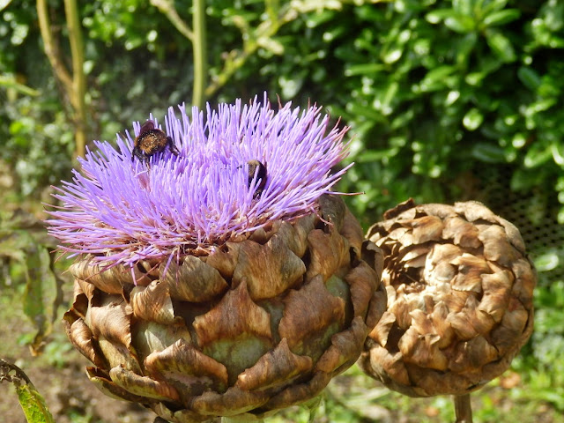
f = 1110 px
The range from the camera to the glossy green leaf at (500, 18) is 1273mm.
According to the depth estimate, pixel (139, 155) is 792mm from the camera.
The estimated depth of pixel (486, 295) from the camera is 795mm.
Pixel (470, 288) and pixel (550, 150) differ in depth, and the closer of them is pixel (470, 288).
